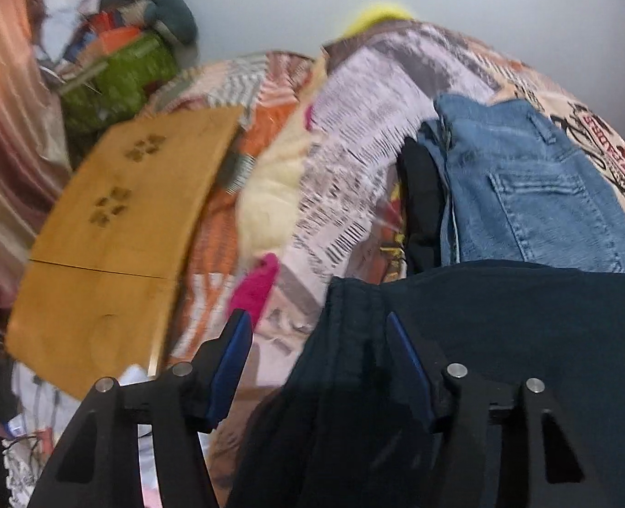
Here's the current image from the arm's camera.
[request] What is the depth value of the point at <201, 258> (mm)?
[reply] Roughly 325 mm from the viewpoint.
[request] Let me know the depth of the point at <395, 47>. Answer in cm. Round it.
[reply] Roughly 37 cm from the viewpoint.
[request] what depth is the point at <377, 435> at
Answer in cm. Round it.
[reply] It's 10 cm away.
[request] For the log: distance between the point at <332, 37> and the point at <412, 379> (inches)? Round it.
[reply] Estimated: 53 in.
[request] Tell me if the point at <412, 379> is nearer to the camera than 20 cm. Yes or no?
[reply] Yes.
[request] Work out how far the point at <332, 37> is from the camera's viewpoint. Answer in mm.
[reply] Maybe 971 mm.
